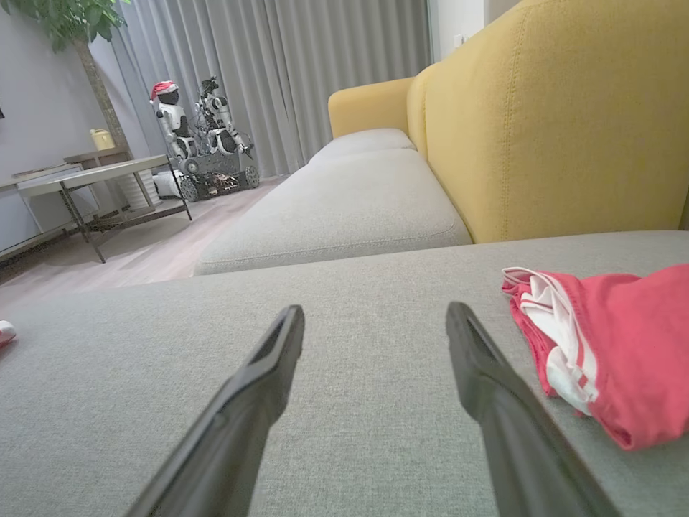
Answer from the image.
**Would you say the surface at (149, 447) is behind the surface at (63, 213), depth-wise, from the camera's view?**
no

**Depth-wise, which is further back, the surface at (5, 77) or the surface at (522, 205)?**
the surface at (5, 77)

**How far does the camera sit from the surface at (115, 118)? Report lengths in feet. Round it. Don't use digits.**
eleven feet

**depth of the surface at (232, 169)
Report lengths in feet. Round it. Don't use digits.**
eleven feet

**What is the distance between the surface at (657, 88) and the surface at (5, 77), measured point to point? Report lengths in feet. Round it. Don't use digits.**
twelve feet

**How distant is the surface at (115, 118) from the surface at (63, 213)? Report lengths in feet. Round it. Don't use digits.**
four feet

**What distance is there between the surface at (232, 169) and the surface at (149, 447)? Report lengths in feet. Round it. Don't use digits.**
eleven feet

